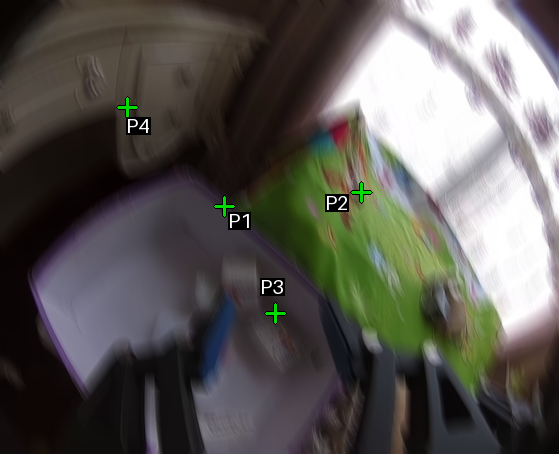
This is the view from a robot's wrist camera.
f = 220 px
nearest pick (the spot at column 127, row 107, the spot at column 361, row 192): spot at column 127, row 107
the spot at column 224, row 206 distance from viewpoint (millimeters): 251
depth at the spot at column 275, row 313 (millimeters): 288
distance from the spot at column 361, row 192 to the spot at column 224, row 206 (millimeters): 336
